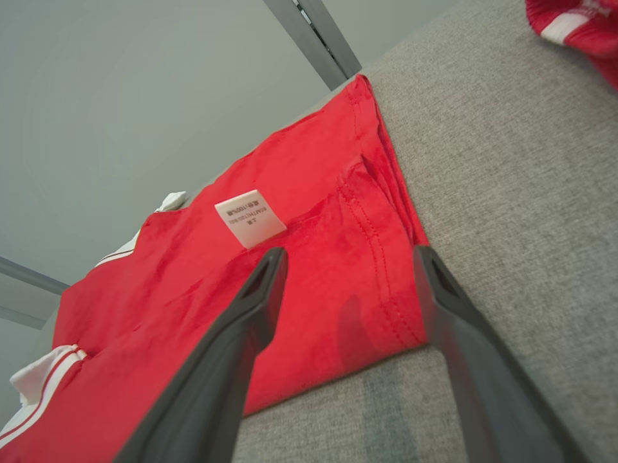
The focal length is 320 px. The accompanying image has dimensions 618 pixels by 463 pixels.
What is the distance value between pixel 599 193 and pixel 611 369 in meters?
0.06

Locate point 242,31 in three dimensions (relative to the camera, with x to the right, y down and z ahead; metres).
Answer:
(-0.110, -0.332, 0.527)

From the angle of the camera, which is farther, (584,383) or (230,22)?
(230,22)

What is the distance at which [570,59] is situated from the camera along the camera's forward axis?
129mm

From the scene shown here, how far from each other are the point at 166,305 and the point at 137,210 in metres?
0.61

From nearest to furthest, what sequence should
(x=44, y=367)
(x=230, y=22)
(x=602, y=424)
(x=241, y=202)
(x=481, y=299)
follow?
(x=602, y=424) → (x=481, y=299) → (x=241, y=202) → (x=44, y=367) → (x=230, y=22)

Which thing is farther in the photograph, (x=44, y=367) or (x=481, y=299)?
(x=44, y=367)

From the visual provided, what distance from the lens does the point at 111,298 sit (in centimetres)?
29.5

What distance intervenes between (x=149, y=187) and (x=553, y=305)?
2.471 ft

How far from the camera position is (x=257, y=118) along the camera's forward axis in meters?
0.63

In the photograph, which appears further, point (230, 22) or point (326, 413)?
point (230, 22)

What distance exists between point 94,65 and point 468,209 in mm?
654

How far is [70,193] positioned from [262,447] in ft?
2.48

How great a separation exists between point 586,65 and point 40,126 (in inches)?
30.34

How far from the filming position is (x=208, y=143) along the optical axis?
0.66 m

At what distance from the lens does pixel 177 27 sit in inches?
20.50

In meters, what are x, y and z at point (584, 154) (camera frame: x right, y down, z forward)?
(0.100, -0.028, 0.103)

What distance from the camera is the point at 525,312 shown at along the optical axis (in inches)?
3.61

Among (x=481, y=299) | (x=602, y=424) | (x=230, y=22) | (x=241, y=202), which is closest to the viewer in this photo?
(x=602, y=424)

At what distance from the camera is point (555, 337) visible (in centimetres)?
8.4

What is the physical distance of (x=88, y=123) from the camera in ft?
1.98

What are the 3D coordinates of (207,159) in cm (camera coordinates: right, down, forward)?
(-20.9, -15.1, 67.7)

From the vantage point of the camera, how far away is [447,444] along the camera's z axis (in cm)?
8.9
